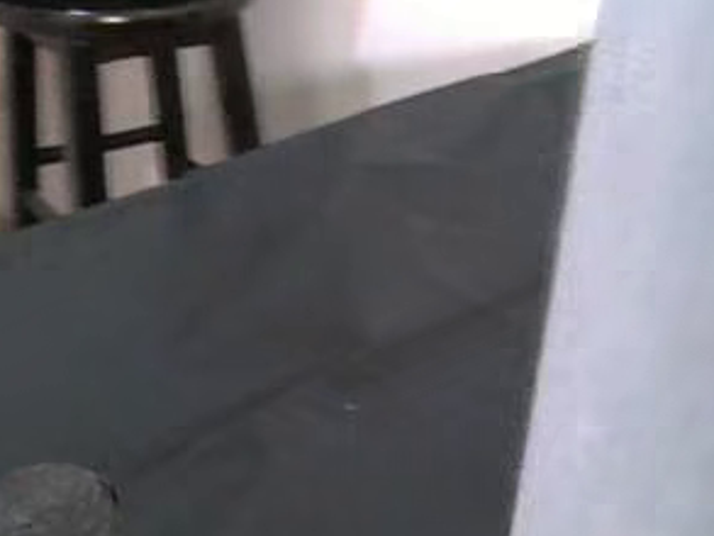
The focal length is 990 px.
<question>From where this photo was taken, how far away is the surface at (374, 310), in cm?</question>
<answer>35.6</answer>
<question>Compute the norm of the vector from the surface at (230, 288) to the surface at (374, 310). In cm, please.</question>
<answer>5.4</answer>
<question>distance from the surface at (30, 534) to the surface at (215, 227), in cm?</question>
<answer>32.2</answer>
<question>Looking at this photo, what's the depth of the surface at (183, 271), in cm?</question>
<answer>37.1</answer>
